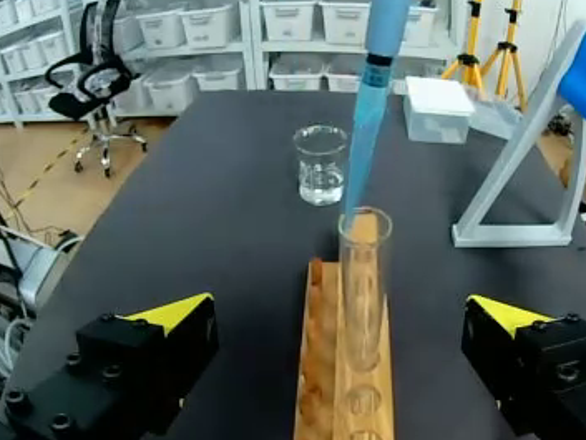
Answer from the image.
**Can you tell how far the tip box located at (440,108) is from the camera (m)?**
Approximately 0.539 metres

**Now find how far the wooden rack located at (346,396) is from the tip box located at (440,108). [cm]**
Approximately 45.8 centimetres

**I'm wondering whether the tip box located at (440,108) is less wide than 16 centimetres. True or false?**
True

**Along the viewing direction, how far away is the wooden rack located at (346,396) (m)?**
Approximately 0.182 metres

